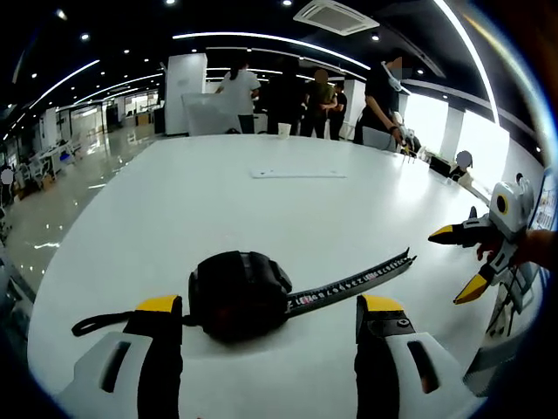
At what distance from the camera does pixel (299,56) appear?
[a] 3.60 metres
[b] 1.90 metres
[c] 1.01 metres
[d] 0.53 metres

a

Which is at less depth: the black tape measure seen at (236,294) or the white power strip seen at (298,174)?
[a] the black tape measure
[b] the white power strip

a

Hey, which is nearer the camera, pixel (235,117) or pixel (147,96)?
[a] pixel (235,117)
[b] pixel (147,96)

a

